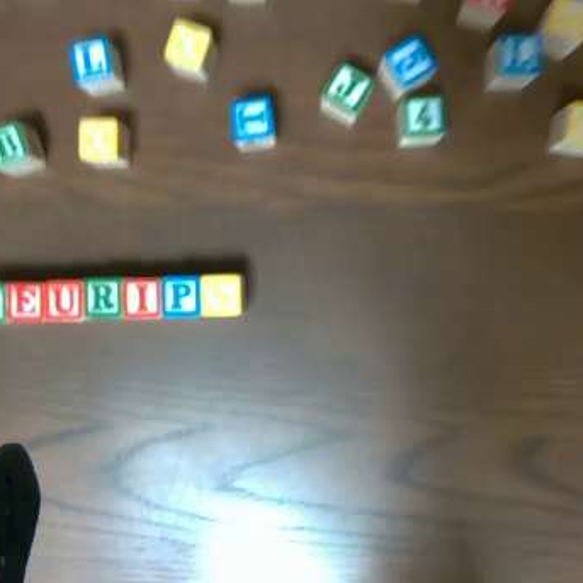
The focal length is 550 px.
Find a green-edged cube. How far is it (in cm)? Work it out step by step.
Position in the image: (347, 92)
Edge pixels: (333, 116), (361, 71)
Size in pixels = sqrt((361 - 333)**2 + (116 - 71)**2) = 53 px
Physical size ~ 3.8 cm
Distance = focal length * physical size / size in pixels = 550 * 3.8 / 53 = 39.4 cm
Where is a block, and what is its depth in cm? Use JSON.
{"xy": [582, 130], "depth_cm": 40.6}
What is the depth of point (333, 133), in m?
0.443
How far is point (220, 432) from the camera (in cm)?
44.6
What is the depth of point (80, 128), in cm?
42.0
